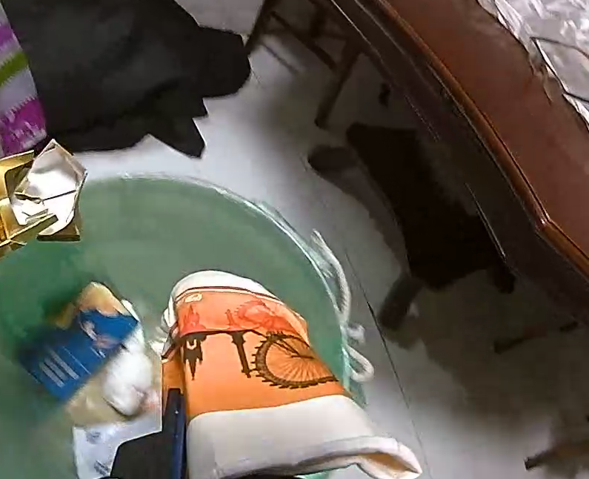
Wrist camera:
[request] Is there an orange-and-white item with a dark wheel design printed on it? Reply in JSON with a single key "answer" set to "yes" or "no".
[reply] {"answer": "yes"}
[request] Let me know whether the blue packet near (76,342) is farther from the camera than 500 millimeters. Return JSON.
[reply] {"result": false}
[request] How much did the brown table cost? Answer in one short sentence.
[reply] The photo can't tell us the table's price.
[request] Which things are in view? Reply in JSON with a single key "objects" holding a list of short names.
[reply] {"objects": ["green bin", "orange-and-white printed item", "blue packet", "white crumpled item", "gold wrapper or box", "dark cloth", "brown table", "tiled floor"]}
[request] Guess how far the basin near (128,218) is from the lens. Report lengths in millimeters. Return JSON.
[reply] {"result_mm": 327}
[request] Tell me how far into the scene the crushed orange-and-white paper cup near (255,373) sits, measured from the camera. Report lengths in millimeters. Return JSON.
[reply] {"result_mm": 101}
